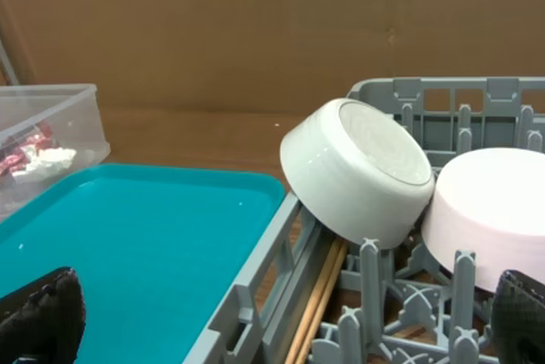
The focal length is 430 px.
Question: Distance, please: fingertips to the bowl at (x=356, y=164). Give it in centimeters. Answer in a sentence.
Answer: From the end effector fingertips to the bowl at (x=356, y=164) it is 17.8 cm.

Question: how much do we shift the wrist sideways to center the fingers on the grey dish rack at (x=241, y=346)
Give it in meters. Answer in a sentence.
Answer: The lateral shift required before the jaws line up with the grey dish rack at (x=241, y=346) is 0.022 m to the left.

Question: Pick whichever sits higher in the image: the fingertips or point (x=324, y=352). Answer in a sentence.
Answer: In the image, the fingertips appear higher than point (x=324, y=352).

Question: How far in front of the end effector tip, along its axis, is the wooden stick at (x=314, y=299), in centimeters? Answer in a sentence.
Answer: Only counting the approach direction, the wooden stick at (x=314, y=299) is forward of the fingertip plane by 14.6 cm.

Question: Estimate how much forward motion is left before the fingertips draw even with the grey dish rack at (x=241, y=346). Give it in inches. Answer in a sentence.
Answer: Only counting the approach direction, the grey dish rack at (x=241, y=346) is forward of the fingertip plane by 3.0 in.

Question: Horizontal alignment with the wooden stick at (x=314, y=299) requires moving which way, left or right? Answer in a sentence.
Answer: In the photo, the wooden stick at (x=314, y=299) is found to the right of the gripper.

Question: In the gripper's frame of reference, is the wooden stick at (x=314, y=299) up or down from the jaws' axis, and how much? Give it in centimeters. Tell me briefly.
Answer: Move 15.1 cm down.

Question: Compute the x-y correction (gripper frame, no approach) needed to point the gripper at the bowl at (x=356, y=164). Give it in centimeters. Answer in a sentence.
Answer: Move the gripper 4.3 cm to the right and 5.7 cm down.

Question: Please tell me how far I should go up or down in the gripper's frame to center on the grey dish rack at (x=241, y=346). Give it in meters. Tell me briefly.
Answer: You'd move 0.110 m down.

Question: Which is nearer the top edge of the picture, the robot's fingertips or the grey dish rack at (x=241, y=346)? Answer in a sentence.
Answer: The robot's fingertips are nearer the top of the picture than the grey dish rack at (x=241, y=346).

